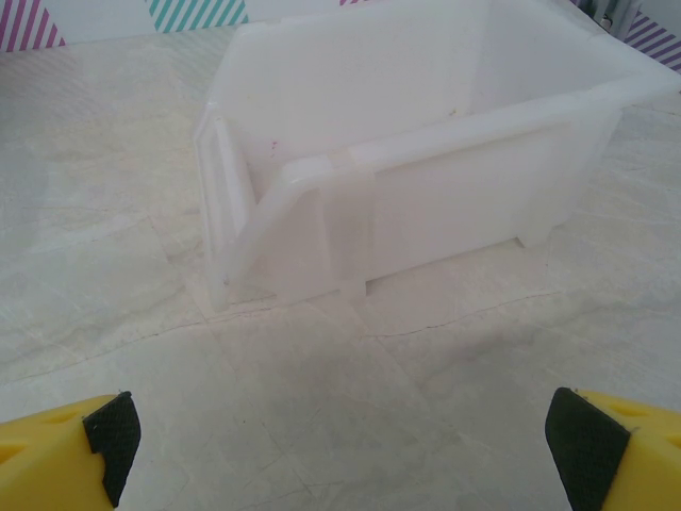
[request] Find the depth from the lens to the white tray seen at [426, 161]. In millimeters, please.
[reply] ~141 millimeters
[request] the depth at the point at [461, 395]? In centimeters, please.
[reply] ~15.9 centimeters
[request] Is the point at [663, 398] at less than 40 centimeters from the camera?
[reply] yes
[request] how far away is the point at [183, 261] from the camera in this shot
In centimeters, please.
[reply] ~21.2 centimeters
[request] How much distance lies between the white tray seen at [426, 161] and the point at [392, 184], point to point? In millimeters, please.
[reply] ~14 millimeters
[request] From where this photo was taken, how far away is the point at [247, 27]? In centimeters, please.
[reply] ~19.7 centimeters
